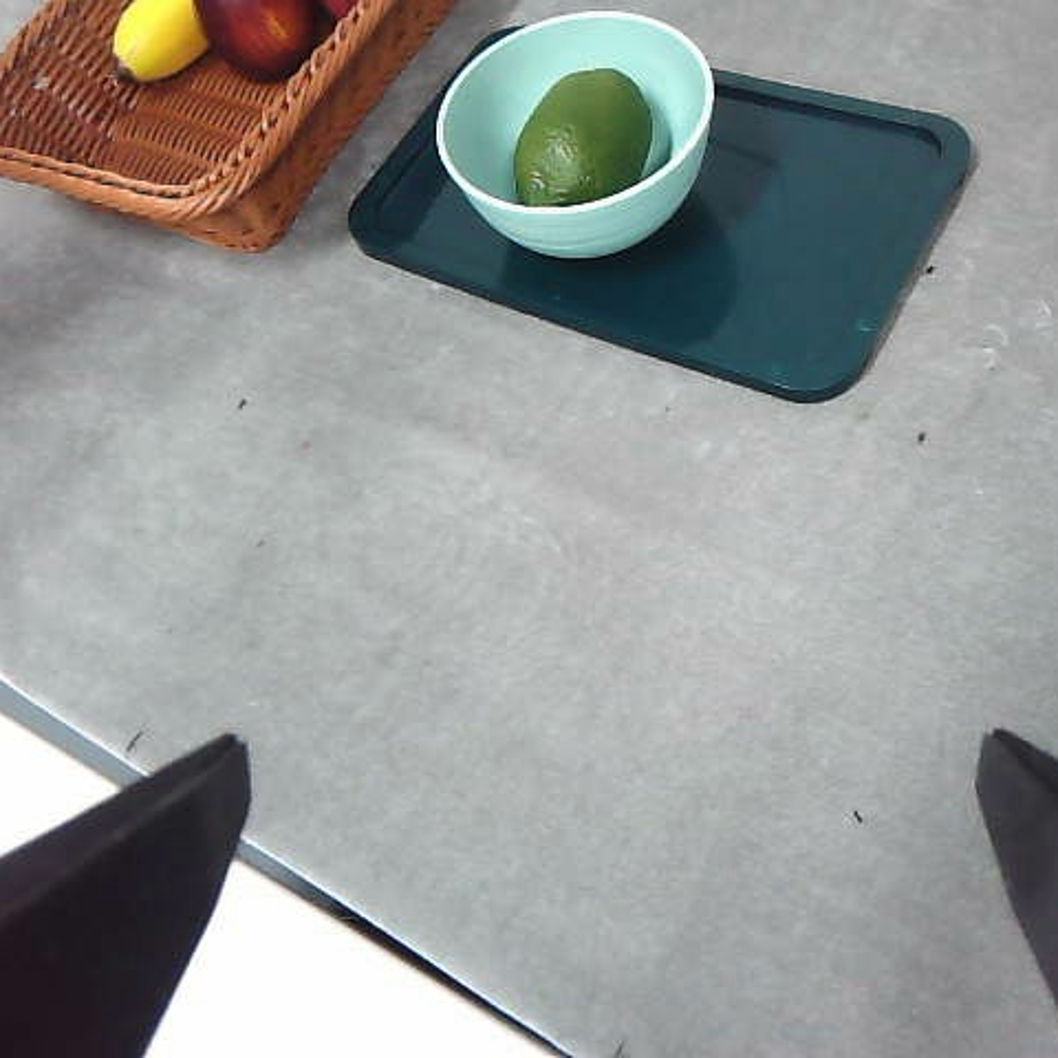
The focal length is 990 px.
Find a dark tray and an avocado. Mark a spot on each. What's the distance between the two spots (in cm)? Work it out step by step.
Dark tray: at (816, 241), depth ≈ 44.7 cm
Avocado: at (580, 135), depth ≈ 41.9 cm
Gap across the image ≈ 11.1 cm
Depth gap = 44.7 - 41.9 = 2.8 cm
Distance = √(gap across the image² + depth gap²) = √(11.1² + 2.8²) = 11.4 cm
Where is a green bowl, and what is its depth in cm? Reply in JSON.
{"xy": [530, 208], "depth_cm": 40.3}
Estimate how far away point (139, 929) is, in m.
0.100
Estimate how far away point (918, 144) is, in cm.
46.4
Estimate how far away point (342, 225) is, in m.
0.503
